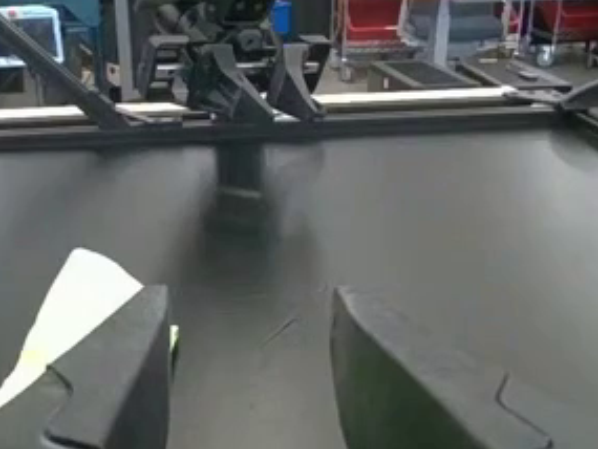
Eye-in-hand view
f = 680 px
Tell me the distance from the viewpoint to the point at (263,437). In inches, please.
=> 13.3 inches.
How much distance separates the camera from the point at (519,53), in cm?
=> 380.7 centimetres.
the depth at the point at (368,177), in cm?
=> 68.3 centimetres.
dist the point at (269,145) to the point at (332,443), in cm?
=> 48.1 centimetres.
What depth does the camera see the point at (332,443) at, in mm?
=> 338 millimetres.
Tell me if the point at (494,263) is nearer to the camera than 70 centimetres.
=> Yes.
